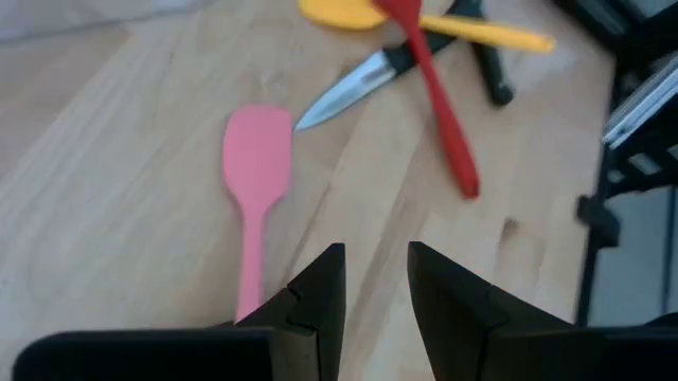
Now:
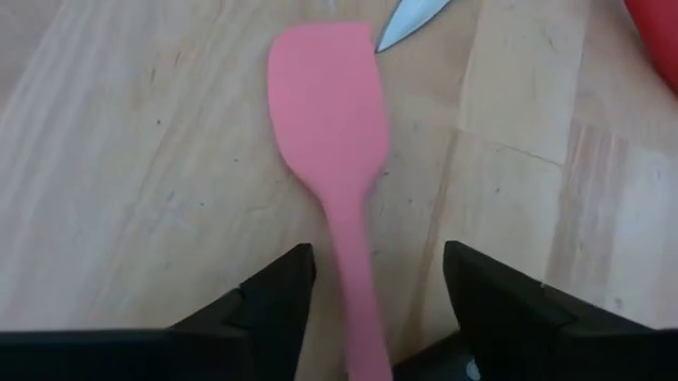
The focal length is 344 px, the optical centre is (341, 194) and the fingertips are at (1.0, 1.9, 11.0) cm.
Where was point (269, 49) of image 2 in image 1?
[230, 117]
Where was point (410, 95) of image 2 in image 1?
[307, 160]
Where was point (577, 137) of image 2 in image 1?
[399, 202]
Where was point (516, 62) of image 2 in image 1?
[374, 153]
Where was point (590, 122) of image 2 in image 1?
[408, 196]
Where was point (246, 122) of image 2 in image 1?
[205, 155]
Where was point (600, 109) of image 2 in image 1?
[415, 190]
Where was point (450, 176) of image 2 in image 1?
[321, 209]
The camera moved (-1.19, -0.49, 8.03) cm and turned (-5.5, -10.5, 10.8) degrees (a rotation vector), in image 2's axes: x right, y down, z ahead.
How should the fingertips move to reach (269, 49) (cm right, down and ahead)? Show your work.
Match in image 1: (230, 117)
Lens distortion: small
Corrected for the turn = (230, 117) rotated by (5.5, 10.5, -10.8) degrees = (279, 102)
Parallax in y = 102 - 49 = 53 px
Pixels from centre = 102 - 194 = -92 px
Depth = (focal length * move down - pixels from centre * move ahead) / parallax = (344 * (-0.49) - (-92) * 8.03) / 53 = (-168.56 - (-738.76)) / 53 = 570.2 / 53 = 10.8 cm
Right of the camera = (x - centre x) * depth / focal length = (269 - 341) * 10.8 / 344 = -2.3 cm
Down from the camera = (y - centre y) * depth / focal length = (49 - 194) * 10.8 / 344 = -4.6 cm
Offset = (right, down, depth) - fingertips = (-2.3, -4.6, 10.8) - (1.0, 1.9, 11.0) = (-3.3, -6.5, -0.2) cm
Would closing now pinch that exact spot? no
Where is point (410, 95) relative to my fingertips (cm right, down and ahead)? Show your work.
Match in image 1: (307, 160)
Lens distortion: small
Corrected for the turn = (307, 160) rotated by (5.5, 10.5, -10.8) degrees = (361, 128)
Parallax in x = 361 - 410 = -49 px
Pixels from centre = 361 - 341 = 20 px
Depth = (focal length * move right - pixels from centre * move ahead) / parallax = (344 * (-1.19) - 20 * 8.03) / (-49) = (-409.36 - 160.6) / (-49) = -569.96 / (-49) = 11.6 cm
Right of the camera = (x - centre x) * depth / focal length = (410 - 341) * 11.6 / 344 = 2.3 cm
Down from the camera = (y - centre y) * depth / focal length = (95 - 194) * 11.6 / 344 = -3.3 cm
Offset = (right, down, depth) - fingertips = (2.3, -3.3, 11.6) - (1.0, 1.9, 11.0) = (1.3, -5.2, 0.6) cm
Would closing now pinch that exact spot? no
